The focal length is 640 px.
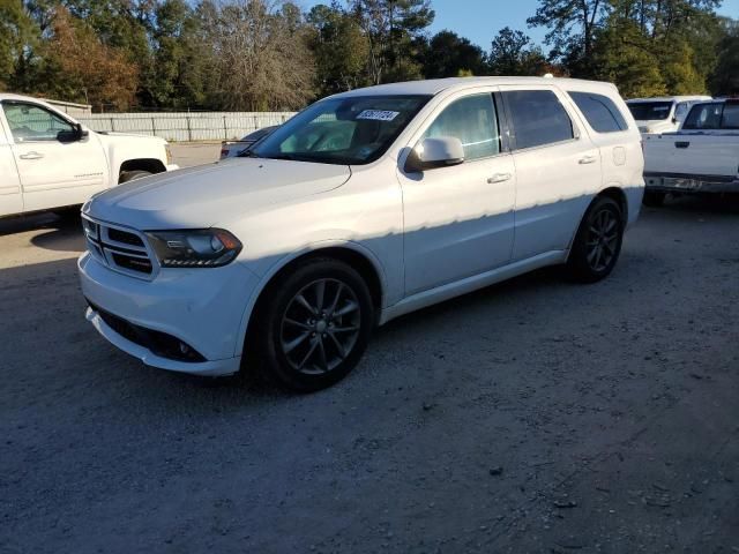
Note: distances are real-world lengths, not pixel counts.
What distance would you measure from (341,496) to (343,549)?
0.34m

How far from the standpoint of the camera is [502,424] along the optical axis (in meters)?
3.38

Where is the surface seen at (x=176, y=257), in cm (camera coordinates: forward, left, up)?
(329, 100, 10)

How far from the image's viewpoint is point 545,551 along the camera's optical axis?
8.03ft

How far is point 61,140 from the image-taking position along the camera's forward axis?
791cm

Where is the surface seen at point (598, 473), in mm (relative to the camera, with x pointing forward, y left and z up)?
(2918, -1053, -905)

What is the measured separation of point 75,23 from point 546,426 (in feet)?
192

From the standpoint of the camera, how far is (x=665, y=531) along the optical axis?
99.9 inches

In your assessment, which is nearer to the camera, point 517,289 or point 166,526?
point 166,526

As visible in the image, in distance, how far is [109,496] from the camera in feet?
9.31

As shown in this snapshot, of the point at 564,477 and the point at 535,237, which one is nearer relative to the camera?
the point at 564,477

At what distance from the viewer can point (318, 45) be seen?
61406 mm

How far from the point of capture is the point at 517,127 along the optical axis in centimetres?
488

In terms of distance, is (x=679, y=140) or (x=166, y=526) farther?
(x=679, y=140)

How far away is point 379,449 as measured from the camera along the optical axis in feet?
10.4

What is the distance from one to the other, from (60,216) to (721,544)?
9.13 m

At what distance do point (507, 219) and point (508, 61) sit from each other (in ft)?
167

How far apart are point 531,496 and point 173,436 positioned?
71.8 inches

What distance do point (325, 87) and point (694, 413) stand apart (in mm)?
62342

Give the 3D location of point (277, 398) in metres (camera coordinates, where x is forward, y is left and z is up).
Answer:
(3.70, 0.53, -0.71)

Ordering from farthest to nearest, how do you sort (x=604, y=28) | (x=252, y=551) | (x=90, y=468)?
(x=604, y=28)
(x=90, y=468)
(x=252, y=551)

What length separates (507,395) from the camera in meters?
3.70

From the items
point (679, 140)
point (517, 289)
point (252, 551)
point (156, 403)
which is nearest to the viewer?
point (252, 551)
